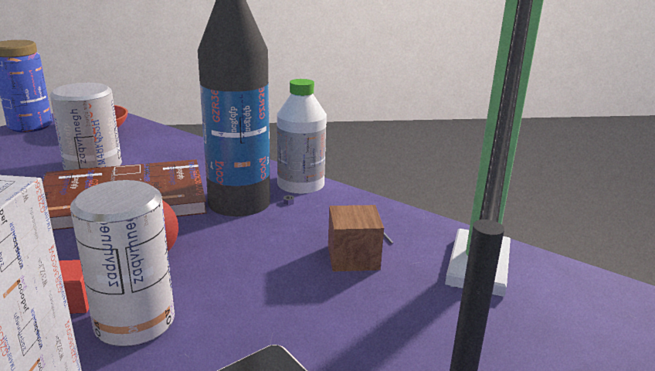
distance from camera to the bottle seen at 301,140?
Depth: 69cm.

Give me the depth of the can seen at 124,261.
Depth: 42cm.

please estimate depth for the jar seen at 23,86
85cm.

